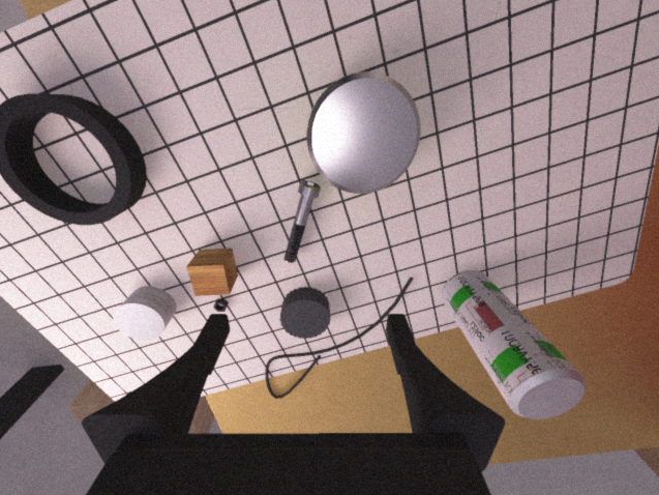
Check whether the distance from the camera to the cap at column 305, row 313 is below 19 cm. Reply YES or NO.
NO
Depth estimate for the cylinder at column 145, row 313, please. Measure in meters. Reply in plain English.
The distance between the lens and the cylinder at column 145, row 313 is 0.284 m.
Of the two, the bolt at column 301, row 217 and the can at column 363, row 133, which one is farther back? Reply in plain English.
When the bolt at column 301, row 217 and the can at column 363, row 133 are compared by camera distance, the farther is the bolt.
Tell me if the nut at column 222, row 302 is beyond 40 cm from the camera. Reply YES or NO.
NO
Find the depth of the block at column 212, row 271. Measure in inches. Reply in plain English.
From the viewpoint of this photo, the block at column 212, row 271 is 10.3 in away.
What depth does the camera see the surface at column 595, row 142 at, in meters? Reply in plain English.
The distance between the lens and the surface at column 595, row 142 is 0.254 m.
